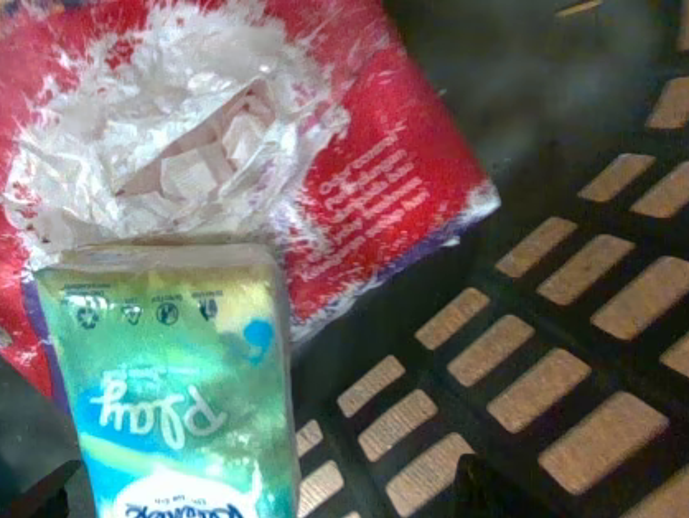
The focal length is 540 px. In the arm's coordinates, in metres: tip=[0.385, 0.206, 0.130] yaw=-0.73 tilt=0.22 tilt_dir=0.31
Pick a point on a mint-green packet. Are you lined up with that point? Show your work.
Mint-green packet: pixel (167, 315)
Spot straight below the gripper: (261, 433)
Error right in the image ≈ -0.018 m
Error up in the image ≈ 0.027 m
Image right, in the arm's axes = (cos(yaw), sin(yaw)) = (cos(-0.73), sin(-0.73)) = (0.745, -0.667)
Image up, in the arm's axes = (-sin(yaw), cos(yaw)) = (0.667, 0.745)
Move = error right × image right + error up × image up = -0.018 × (0.745, -0.667) + 0.027 × (0.667, 0.745) = (0.005, 0.032) m
Goal = tip + move = (0.385, 0.206) + (0.005, 0.032) = (0.390, 0.238) m
Distance to move = √(0.005² + 0.032²) = 0.032 m
Lined up (within 0.02 m)? 0.032 ≥ 0.02, so no
